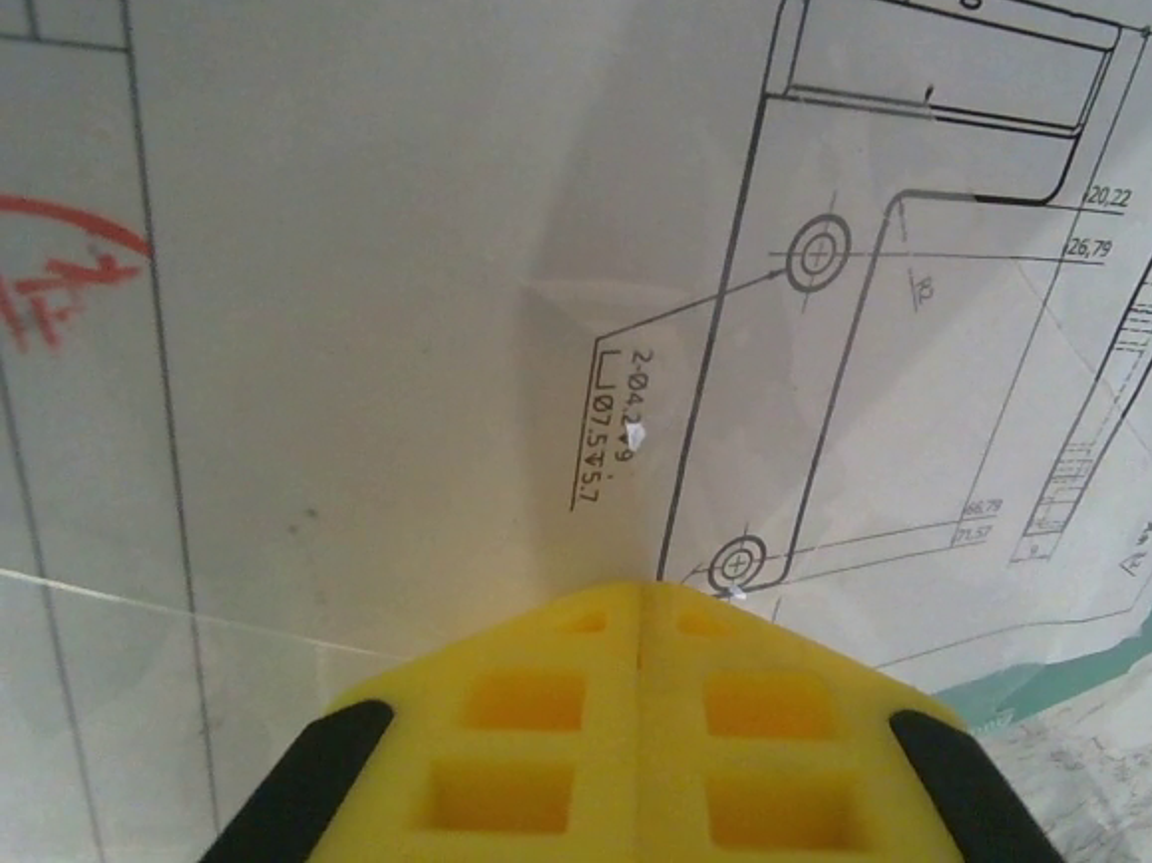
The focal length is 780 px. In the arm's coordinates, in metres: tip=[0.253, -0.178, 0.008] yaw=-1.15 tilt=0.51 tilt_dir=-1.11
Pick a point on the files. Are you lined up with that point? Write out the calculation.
Files: at (400, 307)
Spot straight below the gripper: (638, 619)
Error right in the image ~ -0.022 m
Error up in the image ~ 0.046 m
Image right, in the arm's axes = (cos(yaw), sin(yaw)) = (cos(-1.15), sin(-1.15)) = (0.408, -0.913)
Image up, in the arm's axes = (-sin(yaw), cos(yaw)) = (0.913, 0.408)
Move = error right * image right + error up * image up = -0.022 * (0.408, -0.913) + 0.046 * (0.913, 0.408) = (0.033, 0.039) m
New position = tip + move = (0.253, -0.178) + (0.033, 0.039) = (0.286, -0.139) m
Length of the move = sqrt(0.033**2 + 0.039**2) = 0.051 m
Lined up (within 0.02 m)? 0.051 >= 0.02, so no
